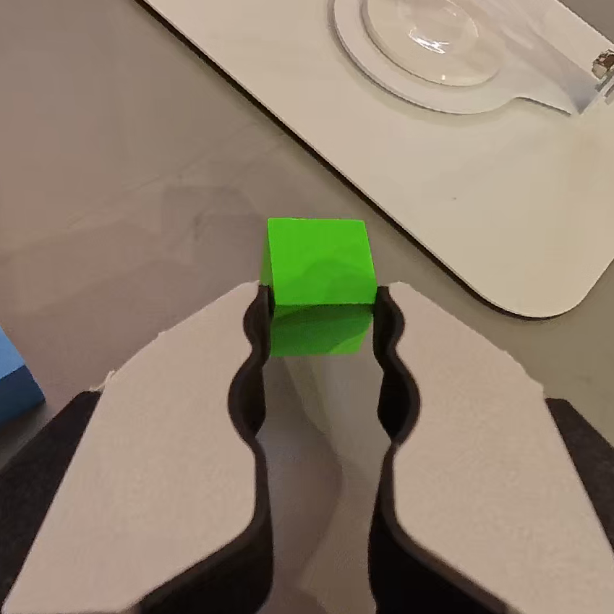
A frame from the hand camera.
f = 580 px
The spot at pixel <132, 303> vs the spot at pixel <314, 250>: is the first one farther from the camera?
Yes

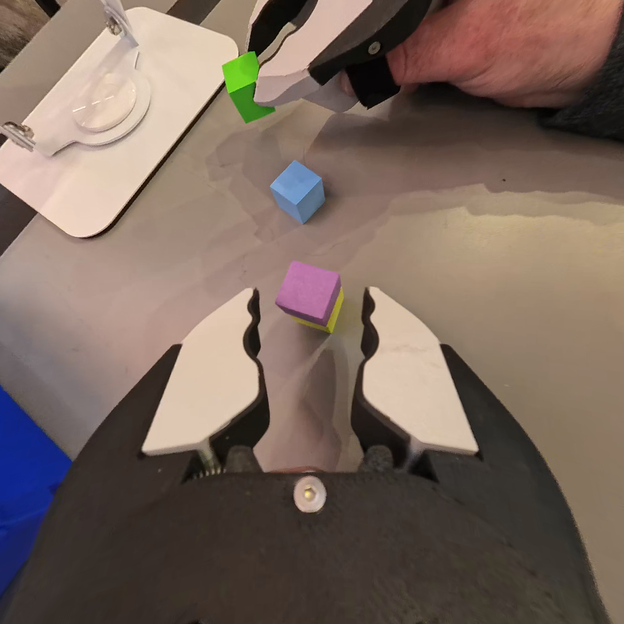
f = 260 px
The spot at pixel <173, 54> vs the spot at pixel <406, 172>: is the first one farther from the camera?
Yes

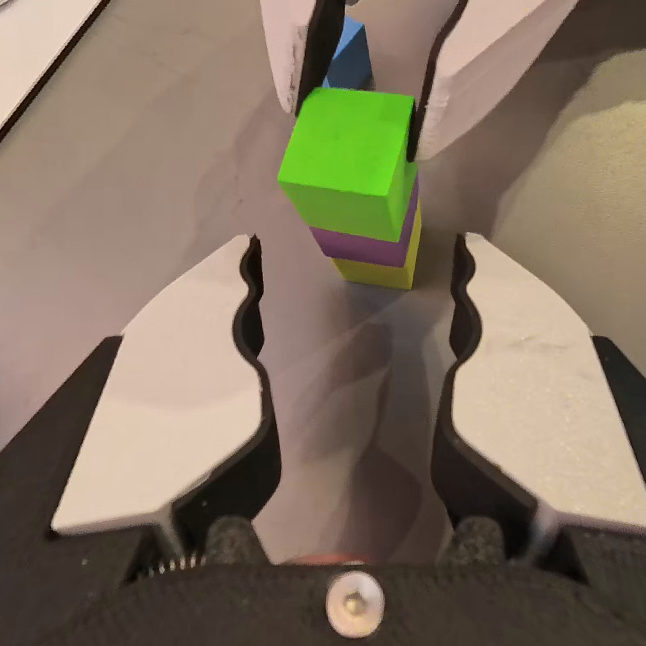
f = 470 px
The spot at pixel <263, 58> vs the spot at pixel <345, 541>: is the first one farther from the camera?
Yes

